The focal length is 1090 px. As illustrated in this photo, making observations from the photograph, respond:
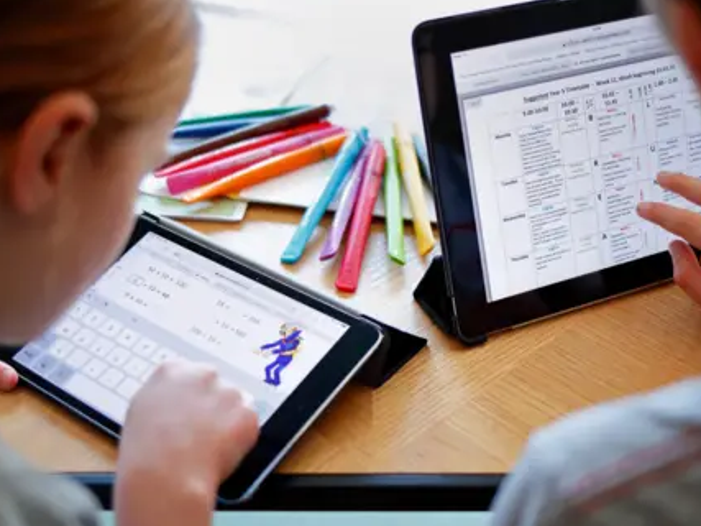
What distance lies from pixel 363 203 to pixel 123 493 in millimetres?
316

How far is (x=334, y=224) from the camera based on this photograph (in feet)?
2.73

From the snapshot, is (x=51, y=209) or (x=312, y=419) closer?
(x=51, y=209)

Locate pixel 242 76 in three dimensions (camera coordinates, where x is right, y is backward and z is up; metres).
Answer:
(-0.10, -1.05, 0.18)

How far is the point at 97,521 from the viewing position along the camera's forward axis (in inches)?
22.2

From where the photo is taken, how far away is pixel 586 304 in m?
0.77

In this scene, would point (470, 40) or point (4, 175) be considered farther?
point (470, 40)

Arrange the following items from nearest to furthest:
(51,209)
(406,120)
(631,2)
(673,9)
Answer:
(673,9) < (51,209) < (631,2) < (406,120)

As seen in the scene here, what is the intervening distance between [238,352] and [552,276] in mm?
227

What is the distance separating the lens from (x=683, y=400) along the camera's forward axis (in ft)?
1.48

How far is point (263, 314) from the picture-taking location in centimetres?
73

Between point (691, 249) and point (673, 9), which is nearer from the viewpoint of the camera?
point (673, 9)

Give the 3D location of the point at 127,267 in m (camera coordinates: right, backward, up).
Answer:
(-0.16, -0.78, 0.00)

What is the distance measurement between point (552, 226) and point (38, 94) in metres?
0.41

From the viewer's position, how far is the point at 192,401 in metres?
0.67

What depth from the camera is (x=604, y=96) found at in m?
0.78

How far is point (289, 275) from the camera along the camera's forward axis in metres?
0.78

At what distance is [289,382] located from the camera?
693mm

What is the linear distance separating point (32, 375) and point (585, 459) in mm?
405

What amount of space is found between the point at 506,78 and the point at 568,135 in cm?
7

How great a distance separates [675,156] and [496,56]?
164 millimetres

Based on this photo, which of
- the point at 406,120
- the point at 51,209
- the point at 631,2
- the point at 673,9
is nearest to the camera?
the point at 673,9

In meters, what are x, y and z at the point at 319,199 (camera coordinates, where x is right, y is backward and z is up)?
(-0.02, -0.86, 0.05)
